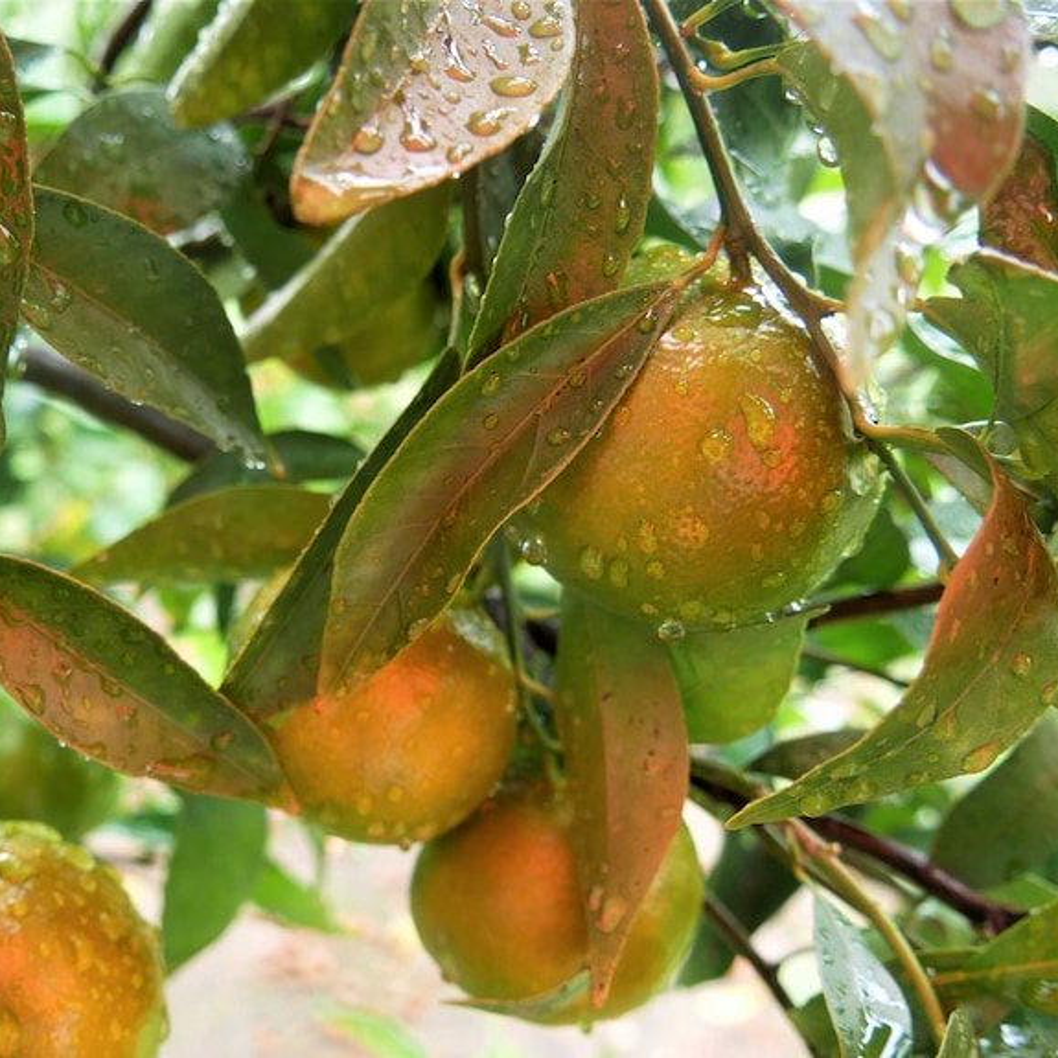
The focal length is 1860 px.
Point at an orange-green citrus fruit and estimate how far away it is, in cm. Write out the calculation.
Pixel: (711, 475)
Edge pixels: (604, 604), (814, 346)
Size in pixels = √((814 − 604)² + (604 − 346)²) = 333 px
Real size ≈ 5.7 cm
Distance from the camera = focal length × real size ÷ size in pixels = 1860 × 5.7 ÷ 333 = 31.8 cm
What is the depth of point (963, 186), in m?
0.230
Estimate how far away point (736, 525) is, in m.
0.319
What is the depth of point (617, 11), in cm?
30.7
